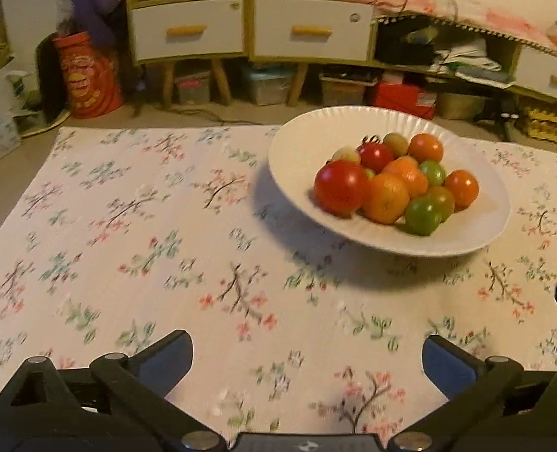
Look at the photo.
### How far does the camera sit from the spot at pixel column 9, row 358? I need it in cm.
19.0

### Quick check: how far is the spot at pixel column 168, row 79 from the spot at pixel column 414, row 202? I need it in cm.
111.1

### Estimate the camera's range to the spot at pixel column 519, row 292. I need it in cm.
23.1

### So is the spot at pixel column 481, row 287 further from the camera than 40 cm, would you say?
No.

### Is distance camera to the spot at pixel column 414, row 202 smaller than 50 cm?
Yes.

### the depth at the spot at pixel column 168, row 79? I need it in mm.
1126

